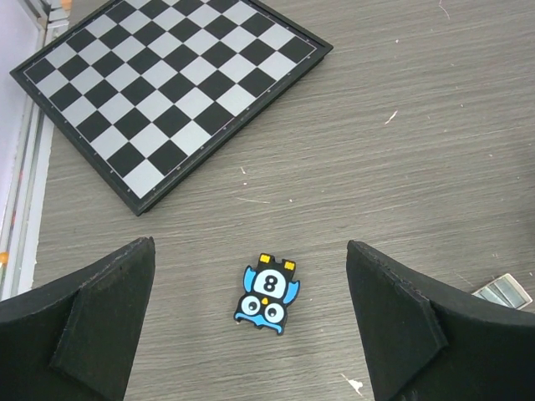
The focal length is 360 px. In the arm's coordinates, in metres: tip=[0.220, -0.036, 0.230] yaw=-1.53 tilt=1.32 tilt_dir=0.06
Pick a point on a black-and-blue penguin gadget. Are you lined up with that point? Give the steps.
Black-and-blue penguin gadget: at (272, 288)
Where the gripper would land, going straight down: (275, 316)
Error right in the image ≈ -0.002 m
Error up in the image ≈ 0.026 m
Image right, in the arm's axes = (cos(yaw), sin(yaw)) = (cos(-1.53), sin(-1.53)) = (0.041, -0.999)
Image up, in the arm's axes = (-sin(yaw), cos(yaw)) = (0.999, 0.041)
Move = error right × image right + error up × image up = -0.002 × (0.041, -0.999) + 0.026 × (0.999, 0.041) = (0.026, 0.003) m
Target = tip + move = (0.220, -0.036) + (0.026, 0.003) = (0.246, -0.033) m
Length of the move = √(0.026² + 0.003²) = 0.026 m
Lined up (within 0.02 m)? 0.026 ≥ 0.02, so no
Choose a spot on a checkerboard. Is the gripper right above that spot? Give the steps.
Checkerboard: at (150, 83)
Where the gripper would land, going straight down: (275, 316)
Error right in the image ≈ -0.149 m
Error up in the image ≈ 0.287 m
Image right, in the arm's axes = (cos(yaw), sin(yaw)) = (cos(-1.53), sin(-1.53)) = (0.041, -0.999)
Image up, in the arm's axes = (-sin(yaw), cos(yaw)) = (0.999, 0.041)
Move = error right × image right + error up × image up = -0.149 × (0.041, -0.999) + 0.287 × (0.999, 0.041) = (0.281, 0.161) m
Target = tip + move = (0.220, -0.036) + (0.281, 0.161) = (0.501, 0.125) m
Length of the move = √(0.281² + 0.161²) = 0.324 m
Lined up (within 0.02 m)? 0.324 ≥ 0.02, so no
